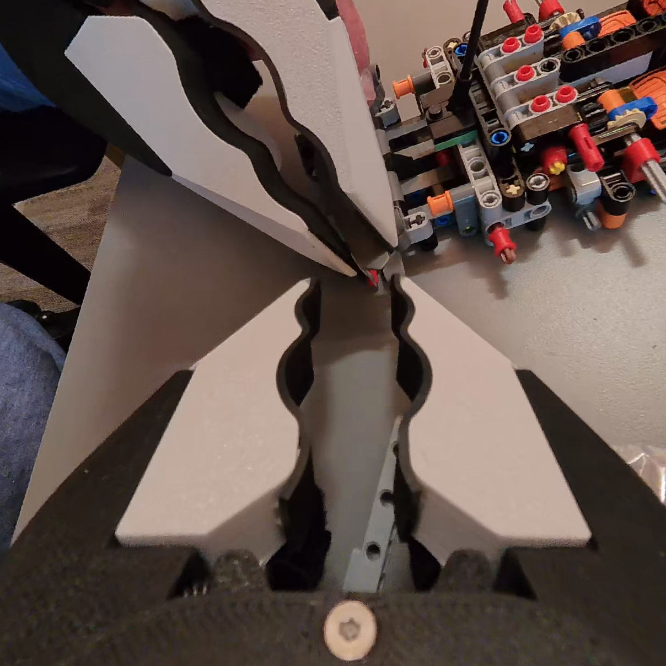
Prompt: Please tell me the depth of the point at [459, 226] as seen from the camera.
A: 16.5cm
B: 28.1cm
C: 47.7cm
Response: A: 16.5cm

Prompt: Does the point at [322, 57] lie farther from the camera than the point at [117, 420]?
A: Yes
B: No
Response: B: No

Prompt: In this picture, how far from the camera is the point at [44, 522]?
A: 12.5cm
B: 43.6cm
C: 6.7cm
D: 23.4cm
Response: C: 6.7cm

